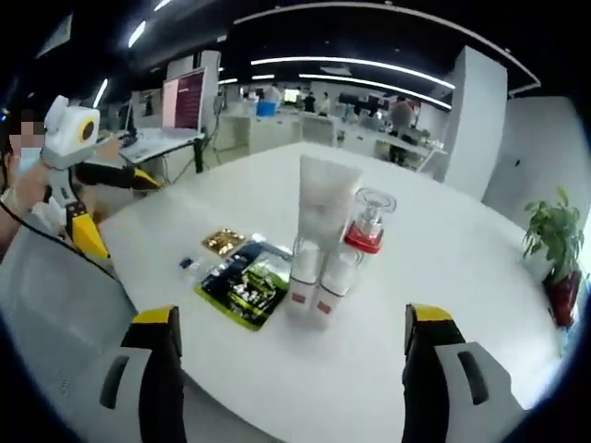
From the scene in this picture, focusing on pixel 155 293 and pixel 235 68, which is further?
pixel 235 68

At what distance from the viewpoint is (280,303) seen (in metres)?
0.252

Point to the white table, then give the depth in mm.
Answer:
(444, 267), 321 mm

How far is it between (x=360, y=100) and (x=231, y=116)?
353.1 centimetres

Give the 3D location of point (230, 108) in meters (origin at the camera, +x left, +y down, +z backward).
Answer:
(1.157, -2.127, -3.071)

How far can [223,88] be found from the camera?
4288 mm

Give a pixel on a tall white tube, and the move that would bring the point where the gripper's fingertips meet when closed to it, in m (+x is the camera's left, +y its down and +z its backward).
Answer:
(323, 206), offset (-0.018, -0.071, -0.059)

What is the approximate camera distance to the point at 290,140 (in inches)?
99.83

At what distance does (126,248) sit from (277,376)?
0.367 m

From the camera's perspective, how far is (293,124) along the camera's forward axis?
2.392 m

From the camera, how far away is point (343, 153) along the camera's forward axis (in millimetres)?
994

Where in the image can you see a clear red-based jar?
(367, 221)

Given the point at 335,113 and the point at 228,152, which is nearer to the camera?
the point at 228,152

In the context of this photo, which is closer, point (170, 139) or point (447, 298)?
point (447, 298)

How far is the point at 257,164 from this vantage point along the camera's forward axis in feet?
2.369

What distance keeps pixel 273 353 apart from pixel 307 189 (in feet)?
0.615

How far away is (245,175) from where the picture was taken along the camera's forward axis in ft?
2.041

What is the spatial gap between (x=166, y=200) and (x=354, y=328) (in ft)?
1.737

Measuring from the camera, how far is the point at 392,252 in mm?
356

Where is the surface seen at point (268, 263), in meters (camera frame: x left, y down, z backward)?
(0.039, 0.066, -0.310)
